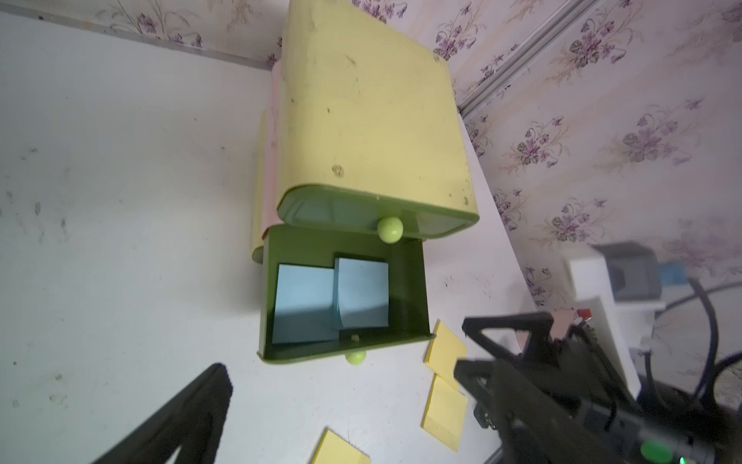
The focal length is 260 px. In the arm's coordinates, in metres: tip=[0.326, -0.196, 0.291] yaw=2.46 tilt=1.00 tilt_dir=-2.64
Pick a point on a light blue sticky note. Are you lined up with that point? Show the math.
Light blue sticky note: at (302, 321)
Going straight down, the gripper lands at: (271, 363)
Offset right in the image ≈ 0.034 m
Offset up in the image ≈ 0.037 m
Image right, in the arm's axes = (cos(yaw), sin(yaw)) = (cos(2.46), sin(2.46)) = (-0.777, 0.630)
Image up, in the arm's axes = (-sin(yaw), cos(yaw)) = (-0.630, -0.777)
Move = offset right · image right + offset up · image up = 0.034 · (-0.777, 0.630) + 0.037 · (-0.630, -0.777) = (-0.050, -0.007) m
Goal = tip + move = (0.326, -0.196) + (-0.050, -0.007) = (0.276, -0.203) m
Length of the move = √((-0.050)² + (-0.007)²) = 0.050 m
Lined up (within 0.02 m)? 0.050 ≥ 0.02, so no
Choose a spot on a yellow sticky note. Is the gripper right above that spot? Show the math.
Yellow sticky note: at (446, 403)
Going straight down, the gripper lands at: (271, 363)
Offset right in the image ≈ 0.313 m
Offset up in the image ≈ -0.065 m
Image right, in the arm's axes = (cos(yaw), sin(yaw)) = (cos(2.46), sin(2.46)) = (-0.777, 0.630)
Image up, in the arm's axes = (-sin(yaw), cos(yaw)) = (-0.630, -0.777)
Move = offset right · image right + offset up · image up = 0.313 · (-0.777, 0.630) + (-0.065) · (-0.630, -0.777) = (-0.202, 0.248) m
Goal = tip + move = (0.326, -0.196) + (-0.202, 0.248) = (0.124, 0.052) m
Length of the move = √((-0.202)² + 0.248²) = 0.320 m
Lined up (within 0.02 m)? 0.320 ≥ 0.02, so no
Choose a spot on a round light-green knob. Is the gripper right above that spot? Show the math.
Round light-green knob: at (390, 227)
Going straight down, the gripper lands at: (271, 363)
Offset right in the image ≈ 0.071 m
Offset up in the image ≈ 0.104 m
Image right, in the arm's axes = (cos(yaw), sin(yaw)) = (cos(2.46), sin(2.46)) = (-0.777, 0.630)
Image up, in the arm's axes = (-sin(yaw), cos(yaw)) = (-0.630, -0.777)
Move = offset right · image right + offset up · image up = 0.071 · (-0.777, 0.630) + 0.104 · (-0.630, -0.777) = (-0.121, -0.036) m
Goal = tip + move = (0.326, -0.196) + (-0.121, -0.036) = (0.205, -0.232) m
Length of the move = √((-0.121)² + (-0.036)²) = 0.126 m
Lined up (within 0.02 m)? 0.126 ≥ 0.02, so no
